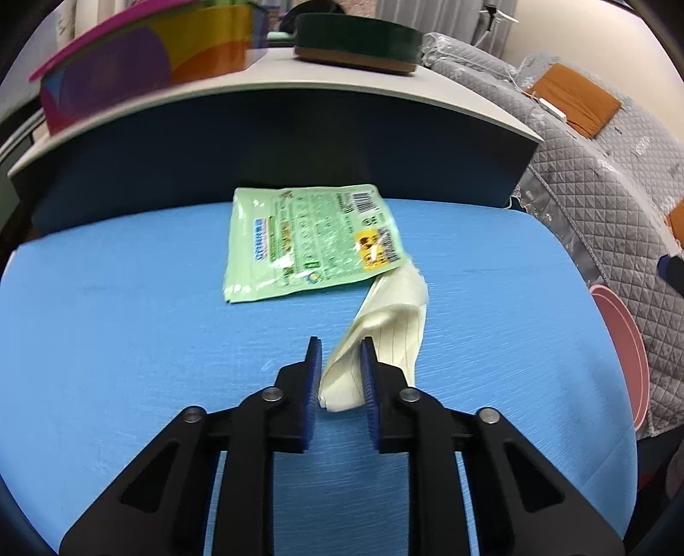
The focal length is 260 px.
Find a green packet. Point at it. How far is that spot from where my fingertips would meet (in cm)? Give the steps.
Where the fingertips would meet: at (342, 347), depth ≈ 13.1 cm
Green packet: at (300, 238), depth ≈ 18.0 cm
Ahead = object depth − fingertip depth = 18.0 − 13.1 = 4.9 cm
Right of the fingertips ≈ -2.9 cm
Down from the fingertips ≈ -6.3 cm
Straight-line distance = √(ahead² + right² + down²) = √(4.9² + (-2.9)² + (-6.3)²) = 8.5 cm
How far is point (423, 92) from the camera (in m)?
0.166
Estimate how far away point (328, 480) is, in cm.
10.0
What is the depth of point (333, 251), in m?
0.176
